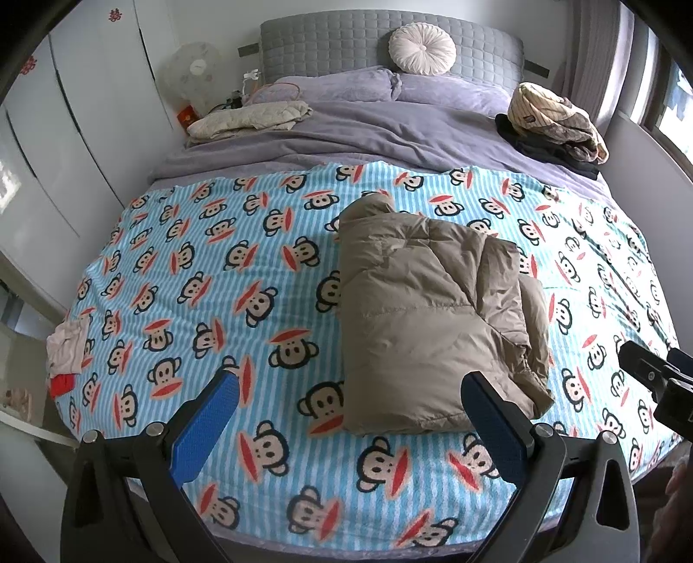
[INFO] estimated 3D distance, the folded beige puffer jacket at column 428, row 311 to the blue striped monkey-print blanket at column 208, row 276: 41.9 cm.
[INFO] camera range to the folded beige puffer jacket at column 428, row 311: 29.7 cm.
[INFO] the blue striped monkey-print blanket at column 208, row 276 depth (from camera): 48.4 cm.
